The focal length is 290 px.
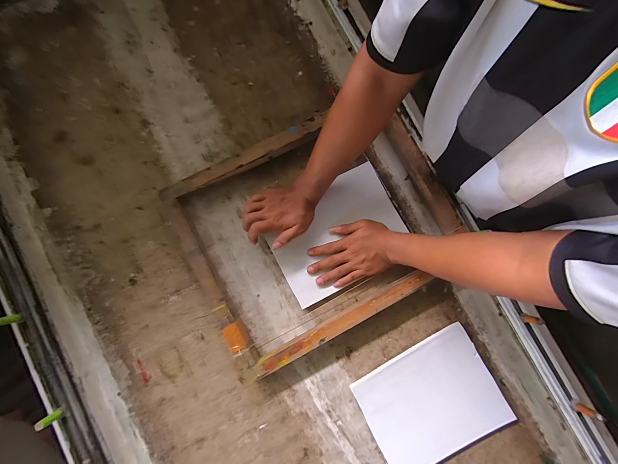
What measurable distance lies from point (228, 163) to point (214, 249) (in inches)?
6.89

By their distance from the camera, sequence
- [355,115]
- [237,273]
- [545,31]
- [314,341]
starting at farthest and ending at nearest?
[237,273], [314,341], [355,115], [545,31]

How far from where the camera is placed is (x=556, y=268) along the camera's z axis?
0.283 metres

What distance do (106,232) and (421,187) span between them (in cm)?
64.4

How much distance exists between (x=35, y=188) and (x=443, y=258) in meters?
0.774

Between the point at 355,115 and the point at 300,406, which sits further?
the point at 300,406

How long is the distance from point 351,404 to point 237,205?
1.519ft

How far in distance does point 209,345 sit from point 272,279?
0.177m

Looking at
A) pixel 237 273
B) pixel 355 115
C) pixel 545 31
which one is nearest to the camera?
pixel 545 31

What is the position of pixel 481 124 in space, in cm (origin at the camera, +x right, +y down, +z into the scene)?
(19.6, -12.2, 32.5)

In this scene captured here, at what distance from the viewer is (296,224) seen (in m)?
0.531

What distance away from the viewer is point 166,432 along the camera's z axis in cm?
54.2

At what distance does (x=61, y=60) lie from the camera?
602mm

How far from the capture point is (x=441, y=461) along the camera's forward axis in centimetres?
54.9

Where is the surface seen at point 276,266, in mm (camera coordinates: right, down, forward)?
(-67, 71, 595)

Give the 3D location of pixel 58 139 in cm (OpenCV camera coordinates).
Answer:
(-51.3, -18.8, 58.5)

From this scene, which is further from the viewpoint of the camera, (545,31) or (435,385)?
(435,385)

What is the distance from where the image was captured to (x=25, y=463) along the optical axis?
2.762ft

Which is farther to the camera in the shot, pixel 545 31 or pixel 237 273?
pixel 237 273

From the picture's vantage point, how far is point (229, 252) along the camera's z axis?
1.935 feet

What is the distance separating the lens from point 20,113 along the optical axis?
0.584m

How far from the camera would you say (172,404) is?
0.550 m

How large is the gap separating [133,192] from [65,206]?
0.449ft
